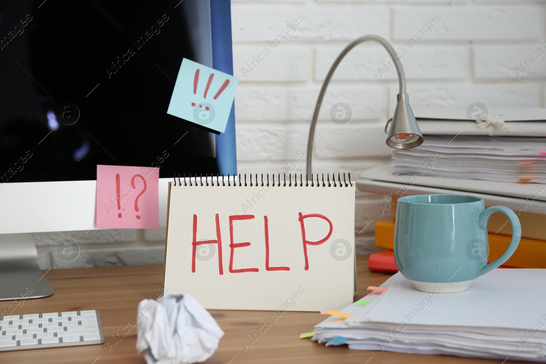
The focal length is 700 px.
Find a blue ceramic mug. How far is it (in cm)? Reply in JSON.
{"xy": [446, 240], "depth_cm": 75.6}
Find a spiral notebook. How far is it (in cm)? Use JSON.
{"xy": [261, 241], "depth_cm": 80.5}
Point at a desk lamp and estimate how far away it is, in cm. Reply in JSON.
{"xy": [402, 112], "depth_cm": 80.9}
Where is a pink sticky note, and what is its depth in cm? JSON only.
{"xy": [127, 197], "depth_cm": 86.6}
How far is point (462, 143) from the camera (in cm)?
93.7
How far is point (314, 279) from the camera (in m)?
0.794
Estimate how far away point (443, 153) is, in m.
0.952
